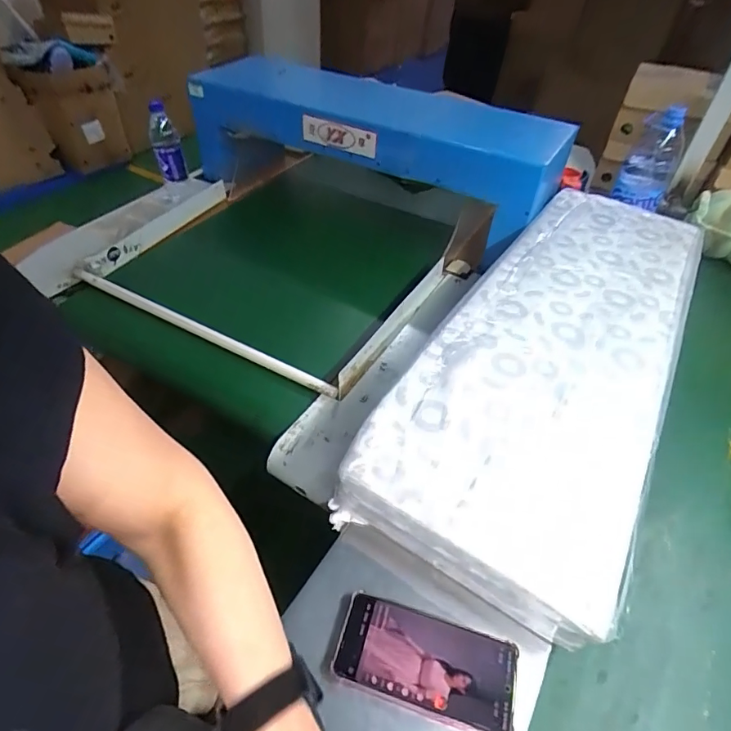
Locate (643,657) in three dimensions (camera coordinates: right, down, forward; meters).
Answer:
(0.284, 0.300, 0.484)

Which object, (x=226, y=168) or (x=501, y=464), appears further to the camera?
(x=226, y=168)

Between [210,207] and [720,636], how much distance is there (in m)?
1.262

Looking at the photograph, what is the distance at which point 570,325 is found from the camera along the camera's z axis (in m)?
0.720

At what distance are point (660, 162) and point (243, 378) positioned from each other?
0.992 meters

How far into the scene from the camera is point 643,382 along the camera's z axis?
643 mm

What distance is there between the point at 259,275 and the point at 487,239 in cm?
57.3

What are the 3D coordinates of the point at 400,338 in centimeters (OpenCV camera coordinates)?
(6.5, -4.9, 87.7)

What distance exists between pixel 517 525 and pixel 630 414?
23.1cm

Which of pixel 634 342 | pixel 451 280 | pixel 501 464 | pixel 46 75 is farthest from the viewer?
pixel 46 75

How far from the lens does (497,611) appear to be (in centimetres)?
48.4

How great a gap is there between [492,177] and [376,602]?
82.2 centimetres

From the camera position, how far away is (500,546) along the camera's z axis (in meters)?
0.463

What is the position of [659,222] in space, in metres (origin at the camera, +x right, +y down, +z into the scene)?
(0.632, -0.307, 1.015)

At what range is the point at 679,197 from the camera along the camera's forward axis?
1.082 metres

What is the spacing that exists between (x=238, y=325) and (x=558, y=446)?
941mm

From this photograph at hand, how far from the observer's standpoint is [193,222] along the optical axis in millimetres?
1235

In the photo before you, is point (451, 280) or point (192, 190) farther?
point (192, 190)

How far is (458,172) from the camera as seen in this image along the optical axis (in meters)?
0.972

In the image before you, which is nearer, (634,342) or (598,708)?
(598,708)

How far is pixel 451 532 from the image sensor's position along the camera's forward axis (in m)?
0.470

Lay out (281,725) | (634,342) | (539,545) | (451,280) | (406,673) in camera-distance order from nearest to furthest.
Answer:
1. (281,725)
2. (406,673)
3. (539,545)
4. (634,342)
5. (451,280)

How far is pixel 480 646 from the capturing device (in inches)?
17.56
